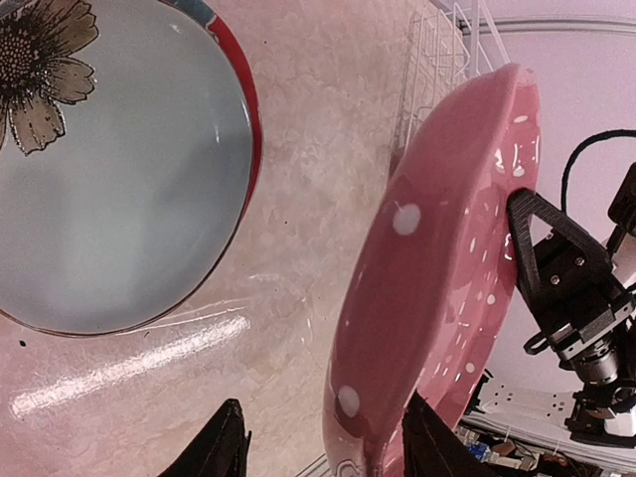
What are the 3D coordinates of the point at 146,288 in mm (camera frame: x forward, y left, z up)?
(190, 102, -29)

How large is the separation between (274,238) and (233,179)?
0.103 m

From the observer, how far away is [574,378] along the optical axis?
644 mm

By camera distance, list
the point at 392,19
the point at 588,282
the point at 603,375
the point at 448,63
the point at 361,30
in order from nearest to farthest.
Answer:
the point at 588,282, the point at 603,375, the point at 361,30, the point at 392,19, the point at 448,63

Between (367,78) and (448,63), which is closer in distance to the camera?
(367,78)

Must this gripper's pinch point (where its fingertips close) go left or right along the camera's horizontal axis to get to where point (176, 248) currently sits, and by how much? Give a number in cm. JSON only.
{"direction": "left", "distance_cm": 9.0}

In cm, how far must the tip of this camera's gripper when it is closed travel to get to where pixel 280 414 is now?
30.8

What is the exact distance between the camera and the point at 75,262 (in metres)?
0.161

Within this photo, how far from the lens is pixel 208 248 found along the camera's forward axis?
217 mm

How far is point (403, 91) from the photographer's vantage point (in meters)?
0.460

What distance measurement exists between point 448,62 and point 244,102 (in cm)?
52.0

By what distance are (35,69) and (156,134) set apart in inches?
3.38

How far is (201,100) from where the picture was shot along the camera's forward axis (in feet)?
0.674

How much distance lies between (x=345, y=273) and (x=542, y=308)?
9.62 inches

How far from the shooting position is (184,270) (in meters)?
0.207

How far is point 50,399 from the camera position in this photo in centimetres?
17.5

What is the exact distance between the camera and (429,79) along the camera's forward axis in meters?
0.519

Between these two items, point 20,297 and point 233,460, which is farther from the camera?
point 20,297

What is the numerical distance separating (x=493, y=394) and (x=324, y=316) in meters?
0.420

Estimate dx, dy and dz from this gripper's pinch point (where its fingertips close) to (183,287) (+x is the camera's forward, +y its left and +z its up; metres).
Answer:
(0.110, 0.085, 0.021)

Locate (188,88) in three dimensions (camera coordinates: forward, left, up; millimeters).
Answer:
(197, 82, 95)

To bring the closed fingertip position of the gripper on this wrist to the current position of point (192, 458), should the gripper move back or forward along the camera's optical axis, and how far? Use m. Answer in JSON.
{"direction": "back", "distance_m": 0.031}

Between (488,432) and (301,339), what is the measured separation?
805mm

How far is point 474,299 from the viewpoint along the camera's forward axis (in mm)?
224

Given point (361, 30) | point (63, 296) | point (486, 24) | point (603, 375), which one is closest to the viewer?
point (63, 296)

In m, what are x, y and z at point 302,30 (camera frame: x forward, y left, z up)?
(0.302, 0.016, 0.204)

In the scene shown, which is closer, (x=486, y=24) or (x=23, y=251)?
(x=23, y=251)
